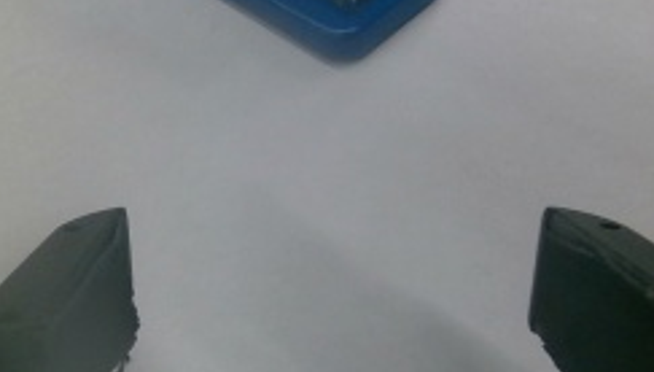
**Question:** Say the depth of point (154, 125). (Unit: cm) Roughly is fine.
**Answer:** About 17 cm.

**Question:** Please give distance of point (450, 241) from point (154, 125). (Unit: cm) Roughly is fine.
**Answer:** About 9 cm.

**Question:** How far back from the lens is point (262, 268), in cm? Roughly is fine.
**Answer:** About 15 cm.

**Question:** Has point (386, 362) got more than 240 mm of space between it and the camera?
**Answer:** No.

